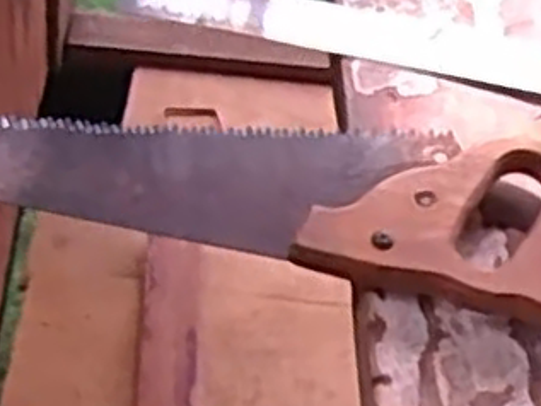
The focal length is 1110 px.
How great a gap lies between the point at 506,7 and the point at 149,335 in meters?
0.67

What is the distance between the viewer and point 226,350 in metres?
1.25

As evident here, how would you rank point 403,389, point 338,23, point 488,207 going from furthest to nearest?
point 338,23 → point 488,207 → point 403,389

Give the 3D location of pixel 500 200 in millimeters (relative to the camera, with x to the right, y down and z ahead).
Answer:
(122, -2, 599)

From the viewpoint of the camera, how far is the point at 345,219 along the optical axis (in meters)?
0.56

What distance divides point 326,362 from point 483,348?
0.72 metres

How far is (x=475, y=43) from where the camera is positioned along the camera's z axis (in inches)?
26.24

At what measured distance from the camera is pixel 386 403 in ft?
1.73

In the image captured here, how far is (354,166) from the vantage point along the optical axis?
587 millimetres

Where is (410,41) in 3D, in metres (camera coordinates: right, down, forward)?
(0.082, -0.095, 0.661)

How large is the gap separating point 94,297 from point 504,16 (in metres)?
0.69

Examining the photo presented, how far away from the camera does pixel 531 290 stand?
0.54 metres

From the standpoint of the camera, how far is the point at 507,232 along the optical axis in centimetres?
59.1

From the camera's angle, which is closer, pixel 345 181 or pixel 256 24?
pixel 345 181

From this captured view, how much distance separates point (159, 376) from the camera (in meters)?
1.22

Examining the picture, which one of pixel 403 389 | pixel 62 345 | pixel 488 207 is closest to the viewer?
pixel 403 389

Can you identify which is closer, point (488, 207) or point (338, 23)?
point (488, 207)

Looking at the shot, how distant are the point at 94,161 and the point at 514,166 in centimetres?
22.2

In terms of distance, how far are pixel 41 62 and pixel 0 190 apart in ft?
2.69

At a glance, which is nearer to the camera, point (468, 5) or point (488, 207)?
point (488, 207)

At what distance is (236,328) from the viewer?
126.3 centimetres

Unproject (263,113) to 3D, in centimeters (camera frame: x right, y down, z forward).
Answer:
(-1.0, -12.3, 152.5)

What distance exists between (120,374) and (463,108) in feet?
2.22
